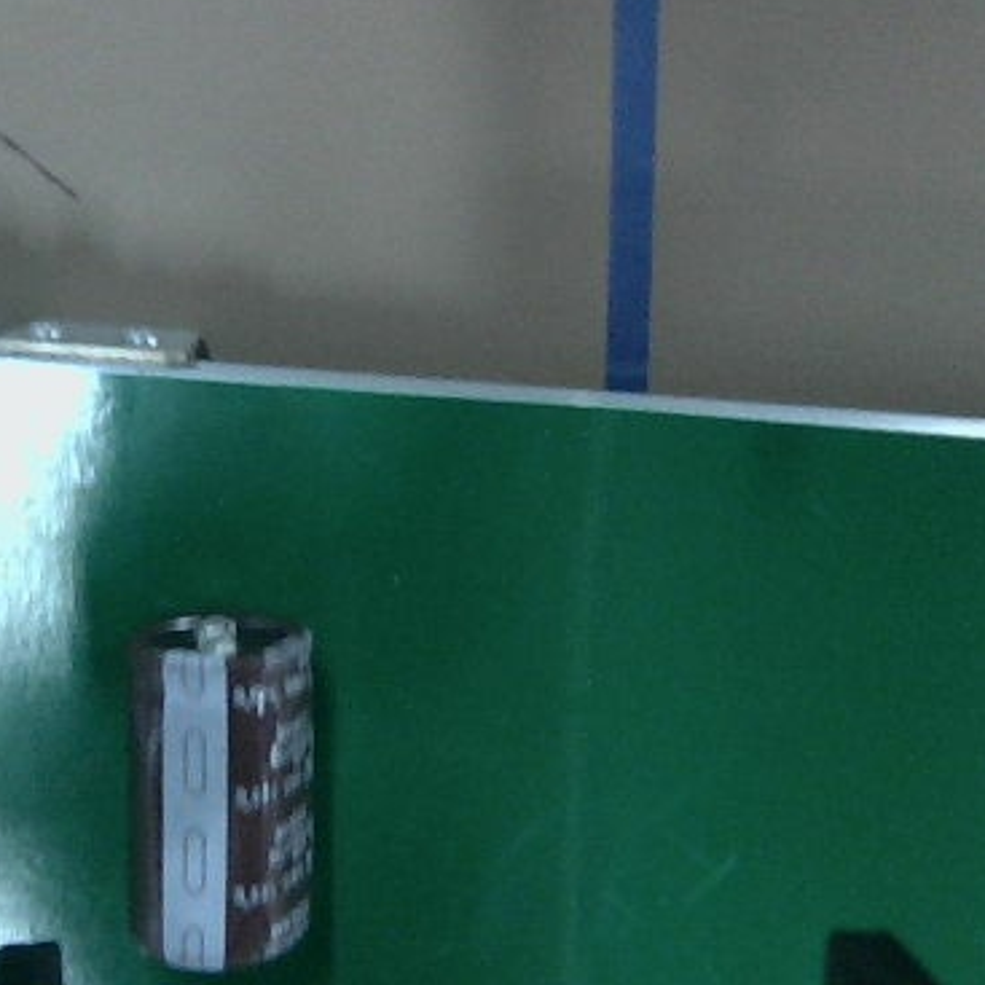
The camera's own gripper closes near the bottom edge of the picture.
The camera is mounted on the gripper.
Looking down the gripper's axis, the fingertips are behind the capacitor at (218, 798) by 4.3cm.
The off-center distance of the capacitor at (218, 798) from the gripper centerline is 3.2cm to the left.
